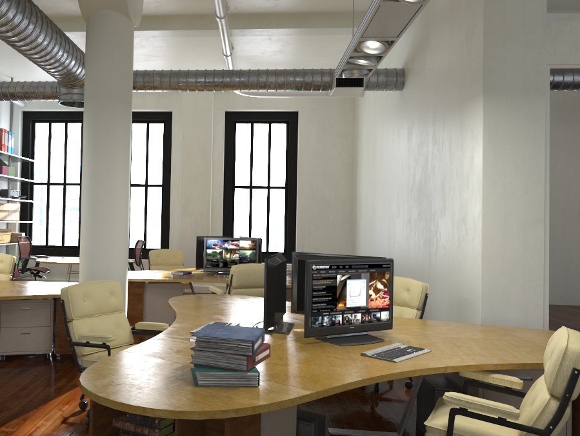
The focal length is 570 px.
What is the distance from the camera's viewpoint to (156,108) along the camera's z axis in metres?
12.3

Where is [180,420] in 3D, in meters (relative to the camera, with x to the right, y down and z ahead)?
(-0.51, 0.95, 2.65)

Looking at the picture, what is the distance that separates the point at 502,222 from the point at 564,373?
2.85m

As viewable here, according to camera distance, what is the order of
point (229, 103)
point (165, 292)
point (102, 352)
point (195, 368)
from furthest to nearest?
point (229, 103)
point (165, 292)
point (102, 352)
point (195, 368)

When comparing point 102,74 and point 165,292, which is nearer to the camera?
point 102,74

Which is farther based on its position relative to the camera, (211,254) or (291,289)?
(211,254)

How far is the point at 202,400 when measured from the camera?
8.23 ft

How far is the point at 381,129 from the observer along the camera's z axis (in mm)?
9868

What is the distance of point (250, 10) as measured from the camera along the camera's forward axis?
7.86 meters

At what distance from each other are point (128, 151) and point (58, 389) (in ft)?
8.17

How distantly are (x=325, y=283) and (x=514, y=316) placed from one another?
2.51 metres

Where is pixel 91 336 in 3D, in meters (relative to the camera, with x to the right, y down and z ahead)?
(-1.44, 0.87, 4.02)

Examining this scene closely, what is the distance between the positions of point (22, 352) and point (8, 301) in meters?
0.57

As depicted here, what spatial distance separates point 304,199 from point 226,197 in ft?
5.58

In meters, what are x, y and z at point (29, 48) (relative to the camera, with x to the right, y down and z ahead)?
(-2.77, -1.82, 5.74)

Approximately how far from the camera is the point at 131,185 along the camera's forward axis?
12.5 meters

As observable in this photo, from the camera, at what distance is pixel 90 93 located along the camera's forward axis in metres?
5.72

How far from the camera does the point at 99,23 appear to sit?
18.7ft

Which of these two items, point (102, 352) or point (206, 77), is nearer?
point (102, 352)

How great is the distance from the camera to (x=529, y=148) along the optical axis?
565 centimetres

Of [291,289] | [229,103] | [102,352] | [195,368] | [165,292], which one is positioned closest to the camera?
[195,368]

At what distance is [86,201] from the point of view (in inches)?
225

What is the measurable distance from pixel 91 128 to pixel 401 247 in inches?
185
